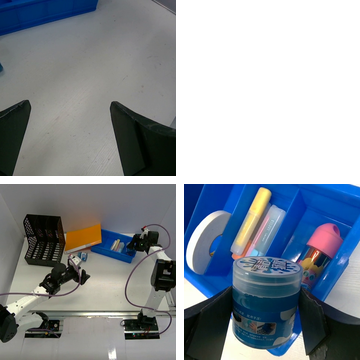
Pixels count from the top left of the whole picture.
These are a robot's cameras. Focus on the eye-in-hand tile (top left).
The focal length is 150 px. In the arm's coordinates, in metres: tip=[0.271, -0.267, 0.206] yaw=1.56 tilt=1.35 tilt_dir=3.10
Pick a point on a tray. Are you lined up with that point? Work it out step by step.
Tray: at (40, 13)
Spot straight below the gripper: (62, 133)
Error right in the image ≈ -0.075 m
Error up in the image ≈ 0.306 m
Image right, in the arm's axes = (cos(yaw), sin(yaw)) = (cos(1.56), sin(1.56)) = (0.011, 1.000)
Image up, in the arm's axes = (-sin(yaw), cos(yaw)) = (-1.000, 0.011)
Move = error right · image right + error up · image up = -0.075 · (0.011, 1.000) + 0.306 · (-1.000, 0.011) = (-0.307, -0.072) m
Target = tip + move = (0.271, -0.267) + (-0.307, -0.072) = (-0.036, -0.339) m
Length of the move = √((-0.307)² + (-0.072)²) = 0.315 m
Lined up (within 0.02 m)? 0.315 ≥ 0.02, so no
